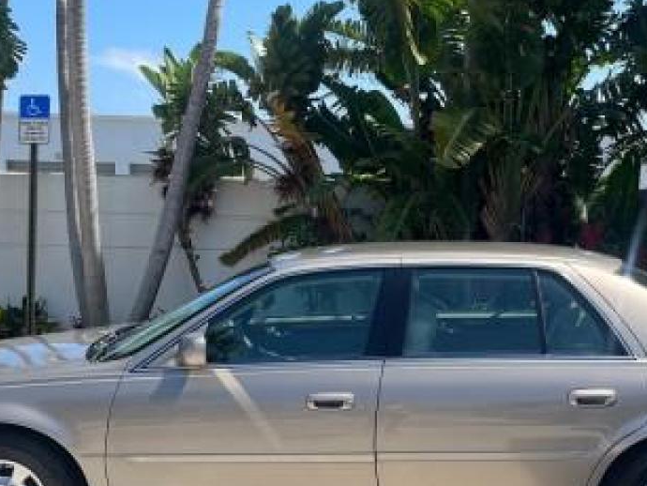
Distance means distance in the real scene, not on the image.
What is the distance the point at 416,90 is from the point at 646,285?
6965 millimetres

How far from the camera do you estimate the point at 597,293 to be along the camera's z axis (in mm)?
5554

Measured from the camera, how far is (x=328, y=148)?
1302 centimetres

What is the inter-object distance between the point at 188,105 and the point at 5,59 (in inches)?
73.2

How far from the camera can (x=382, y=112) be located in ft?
41.8

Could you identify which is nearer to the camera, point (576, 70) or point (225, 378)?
point (225, 378)

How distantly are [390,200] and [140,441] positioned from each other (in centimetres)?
726

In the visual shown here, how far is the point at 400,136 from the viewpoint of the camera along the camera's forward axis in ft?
40.5

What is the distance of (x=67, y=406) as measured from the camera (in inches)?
217

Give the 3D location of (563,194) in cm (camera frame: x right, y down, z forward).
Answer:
(250, -50, 1250)

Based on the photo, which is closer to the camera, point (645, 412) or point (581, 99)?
point (645, 412)

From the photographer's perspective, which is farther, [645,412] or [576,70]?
[576,70]

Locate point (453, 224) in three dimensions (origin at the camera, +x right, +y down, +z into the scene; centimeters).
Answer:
(132, -19, 1229)

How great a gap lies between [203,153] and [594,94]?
4156 millimetres

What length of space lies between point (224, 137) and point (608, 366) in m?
8.22

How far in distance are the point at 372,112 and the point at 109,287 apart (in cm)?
347

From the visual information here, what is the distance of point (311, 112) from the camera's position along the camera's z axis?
13.0m

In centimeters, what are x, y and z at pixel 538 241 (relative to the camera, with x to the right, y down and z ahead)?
(223, -1, 1245)

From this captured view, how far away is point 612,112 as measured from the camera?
1216 cm

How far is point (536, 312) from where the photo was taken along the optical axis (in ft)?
18.2

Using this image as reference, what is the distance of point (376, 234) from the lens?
1214 cm
